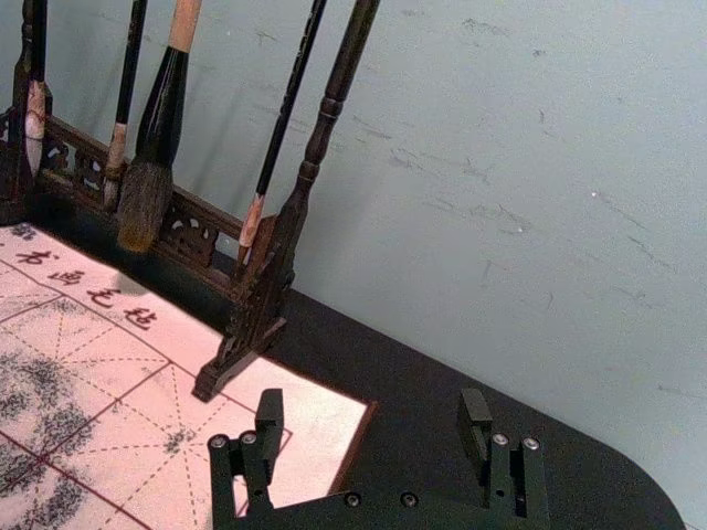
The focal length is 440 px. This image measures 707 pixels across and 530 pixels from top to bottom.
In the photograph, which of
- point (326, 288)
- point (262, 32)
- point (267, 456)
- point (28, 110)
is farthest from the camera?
point (326, 288)

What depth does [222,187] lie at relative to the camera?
1.452 feet

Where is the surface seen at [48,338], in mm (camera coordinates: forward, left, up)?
(290, 204, -49)

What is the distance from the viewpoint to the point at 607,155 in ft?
1.180

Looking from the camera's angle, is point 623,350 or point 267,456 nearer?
point 267,456

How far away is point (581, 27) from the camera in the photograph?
1.115 feet

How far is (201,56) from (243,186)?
0.412ft

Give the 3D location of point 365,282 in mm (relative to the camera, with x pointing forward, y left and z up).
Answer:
(440, -14, -17)

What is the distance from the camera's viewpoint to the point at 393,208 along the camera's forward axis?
1.359 feet

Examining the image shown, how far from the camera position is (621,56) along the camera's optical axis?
1.111 feet

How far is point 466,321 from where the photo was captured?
427 mm

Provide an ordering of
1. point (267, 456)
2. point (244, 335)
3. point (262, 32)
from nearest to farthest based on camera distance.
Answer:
point (267, 456) < point (244, 335) < point (262, 32)

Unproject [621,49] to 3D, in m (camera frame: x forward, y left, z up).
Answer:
(0.337, -0.212, 0.170)

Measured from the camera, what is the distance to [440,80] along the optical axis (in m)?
0.374

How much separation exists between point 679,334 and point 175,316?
1.436 feet

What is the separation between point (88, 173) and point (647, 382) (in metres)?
0.524

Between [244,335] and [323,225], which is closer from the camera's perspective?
[244,335]

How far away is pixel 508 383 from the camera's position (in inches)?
17.09

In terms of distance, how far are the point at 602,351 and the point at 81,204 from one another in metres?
0.475

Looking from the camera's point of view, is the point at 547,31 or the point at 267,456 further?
the point at 547,31

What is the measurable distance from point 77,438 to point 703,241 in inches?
18.73

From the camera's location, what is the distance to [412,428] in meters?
0.339

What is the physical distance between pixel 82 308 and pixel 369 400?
23.0cm
